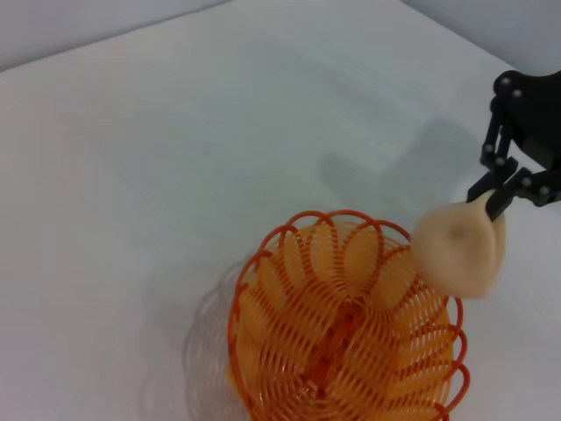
Query: Need depth of the point at (33, 152) from the camera. I need it in centimetres. Reply in plain English.
Result: Close to 36.6 cm.
Query: Is the point at (292, 190) less than 19 cm out from the lens? (Y/N)
Result: N
Query: Which is closer to where the photo was taken from, the point at (328, 30) or the point at (507, 396)? Reply in plain English.
Result: The point at (507, 396) is nearer the lens.
Query: Looking at this photo, what's the depth of the point at (490, 34)? I need it in centimetres. Reply in plain English.
Result: Estimated at 79.7 cm.
